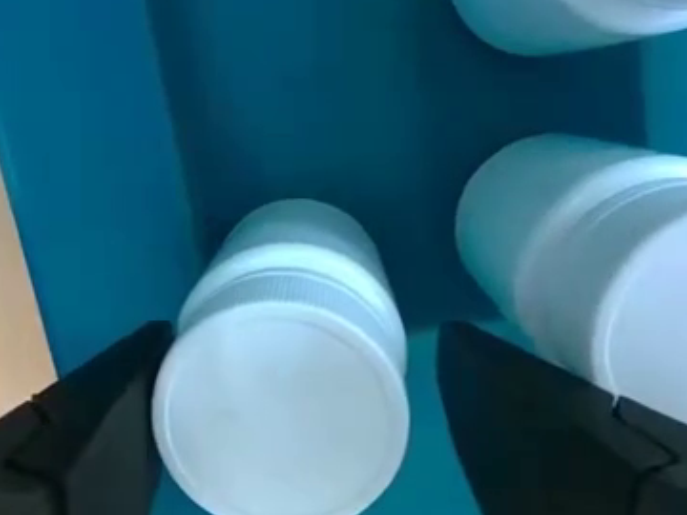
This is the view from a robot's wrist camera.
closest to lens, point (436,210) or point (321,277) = point (321,277)
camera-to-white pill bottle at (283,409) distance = 0.084 m
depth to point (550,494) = 0.076 m
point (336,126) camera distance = 0.146 m
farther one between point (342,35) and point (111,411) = point (342,35)
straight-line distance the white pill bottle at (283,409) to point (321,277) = 0.020 m
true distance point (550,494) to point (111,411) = 0.053 m
